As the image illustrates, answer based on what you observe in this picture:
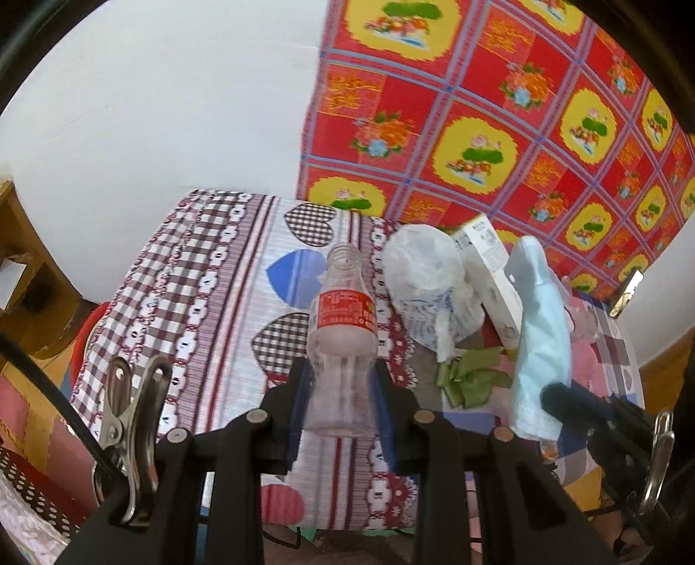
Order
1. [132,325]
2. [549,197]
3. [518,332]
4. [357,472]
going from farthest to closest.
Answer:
[549,197] > [518,332] > [132,325] > [357,472]

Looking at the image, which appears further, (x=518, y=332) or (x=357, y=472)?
(x=518, y=332)

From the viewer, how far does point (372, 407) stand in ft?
0.31

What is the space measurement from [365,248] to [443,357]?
0.558ft

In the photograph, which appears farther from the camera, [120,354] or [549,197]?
[549,197]

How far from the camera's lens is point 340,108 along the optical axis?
0.25 m

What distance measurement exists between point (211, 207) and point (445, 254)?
31.7 centimetres

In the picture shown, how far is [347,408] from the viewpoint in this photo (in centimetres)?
9.1

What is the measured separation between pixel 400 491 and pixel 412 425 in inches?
7.36

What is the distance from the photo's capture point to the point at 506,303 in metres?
0.26

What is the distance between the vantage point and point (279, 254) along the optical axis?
1.043 feet

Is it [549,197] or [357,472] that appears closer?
[357,472]

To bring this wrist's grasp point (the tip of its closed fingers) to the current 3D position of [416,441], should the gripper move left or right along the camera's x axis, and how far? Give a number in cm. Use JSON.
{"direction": "right", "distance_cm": 2.3}

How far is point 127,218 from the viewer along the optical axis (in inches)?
16.71

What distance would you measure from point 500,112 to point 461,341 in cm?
29.0

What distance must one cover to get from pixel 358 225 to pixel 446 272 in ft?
0.46

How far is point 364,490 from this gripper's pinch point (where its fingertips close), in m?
0.15

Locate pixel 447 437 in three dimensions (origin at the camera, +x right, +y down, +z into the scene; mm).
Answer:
(31, 39, 63)

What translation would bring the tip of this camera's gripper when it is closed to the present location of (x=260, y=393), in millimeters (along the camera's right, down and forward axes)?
(-69, 52, 94)

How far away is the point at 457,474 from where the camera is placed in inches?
1.95

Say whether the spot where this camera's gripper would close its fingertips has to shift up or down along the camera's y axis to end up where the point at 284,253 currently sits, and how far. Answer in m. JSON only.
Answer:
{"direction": "up", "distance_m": 0.089}

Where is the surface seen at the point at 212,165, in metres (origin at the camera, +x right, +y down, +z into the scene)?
(-0.185, -0.196, 0.332)

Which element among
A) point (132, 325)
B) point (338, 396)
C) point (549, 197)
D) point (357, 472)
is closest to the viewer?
point (338, 396)

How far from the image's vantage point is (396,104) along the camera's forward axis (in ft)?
0.78

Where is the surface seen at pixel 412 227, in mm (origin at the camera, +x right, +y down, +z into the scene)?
(88, -80, 292)

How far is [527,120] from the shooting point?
0.21 metres

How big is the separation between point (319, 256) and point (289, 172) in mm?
132
